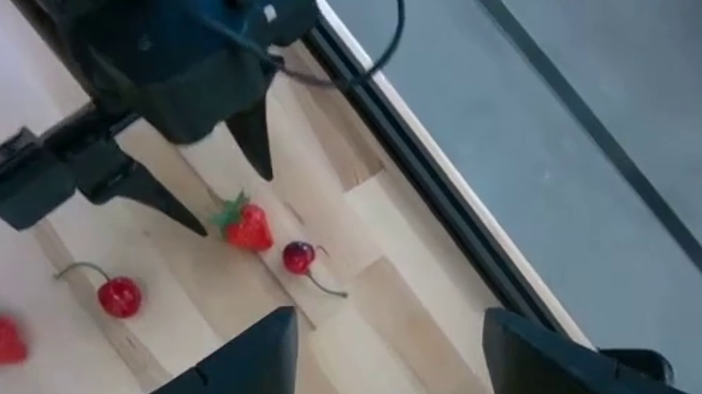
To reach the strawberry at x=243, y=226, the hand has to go left.
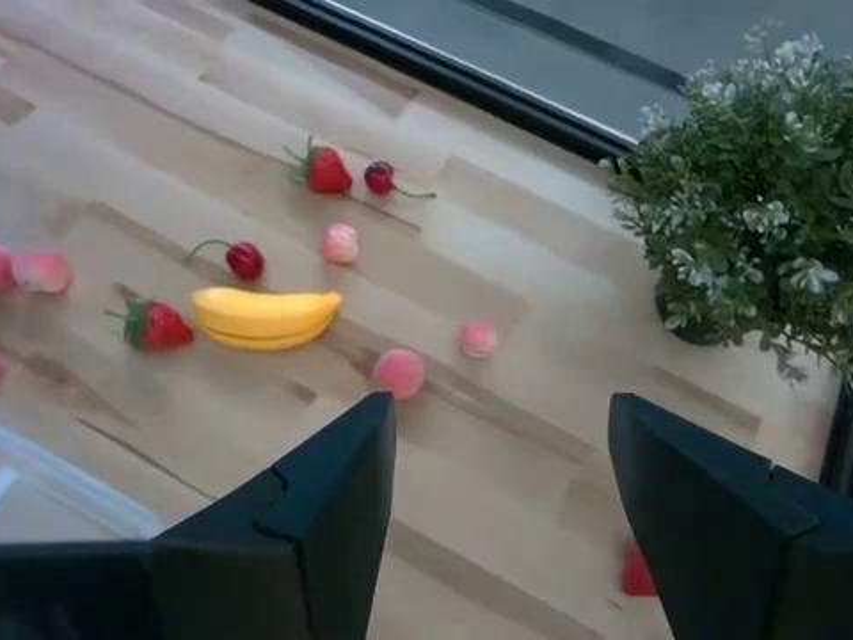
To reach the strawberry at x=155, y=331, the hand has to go left.
